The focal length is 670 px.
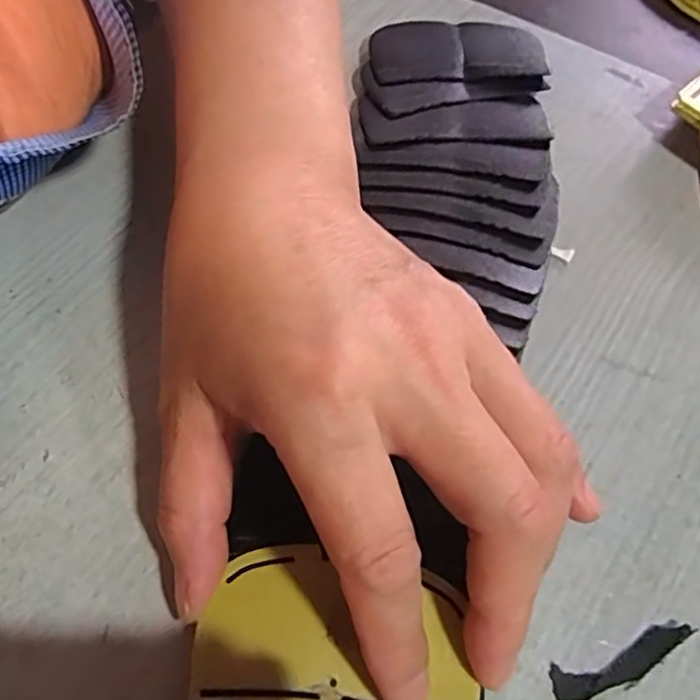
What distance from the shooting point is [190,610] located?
177 mm

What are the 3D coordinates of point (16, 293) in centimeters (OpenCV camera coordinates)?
(-12.3, -2.1, 24.0)

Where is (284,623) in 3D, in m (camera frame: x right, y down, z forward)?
(-0.018, 0.076, 0.180)

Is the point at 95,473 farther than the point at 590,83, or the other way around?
the point at 590,83

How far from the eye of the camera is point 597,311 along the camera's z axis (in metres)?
0.249

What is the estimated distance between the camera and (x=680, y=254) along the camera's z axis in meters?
0.264

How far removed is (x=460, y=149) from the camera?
0.895 feet

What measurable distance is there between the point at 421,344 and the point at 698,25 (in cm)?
27.3

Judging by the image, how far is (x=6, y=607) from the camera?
18.5 cm

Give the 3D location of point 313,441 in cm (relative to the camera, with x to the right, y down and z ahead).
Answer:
(-0.8, 2.1, 14.8)

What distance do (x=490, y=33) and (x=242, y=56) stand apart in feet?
0.492

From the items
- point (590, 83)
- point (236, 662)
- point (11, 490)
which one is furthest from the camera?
point (590, 83)

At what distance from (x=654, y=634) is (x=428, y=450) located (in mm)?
95

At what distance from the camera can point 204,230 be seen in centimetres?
18.7

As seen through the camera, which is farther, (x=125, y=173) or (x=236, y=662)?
(x=125, y=173)

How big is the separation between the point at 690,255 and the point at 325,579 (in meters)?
0.185

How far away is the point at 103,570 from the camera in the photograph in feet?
0.633

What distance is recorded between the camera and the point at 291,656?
17.6 centimetres

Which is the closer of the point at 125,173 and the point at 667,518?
the point at 667,518

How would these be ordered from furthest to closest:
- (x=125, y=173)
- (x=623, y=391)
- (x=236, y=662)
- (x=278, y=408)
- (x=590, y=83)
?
(x=590, y=83)
(x=125, y=173)
(x=623, y=391)
(x=236, y=662)
(x=278, y=408)

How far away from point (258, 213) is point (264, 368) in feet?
0.170

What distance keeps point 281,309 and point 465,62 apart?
19.4 cm

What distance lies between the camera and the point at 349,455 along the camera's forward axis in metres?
0.149
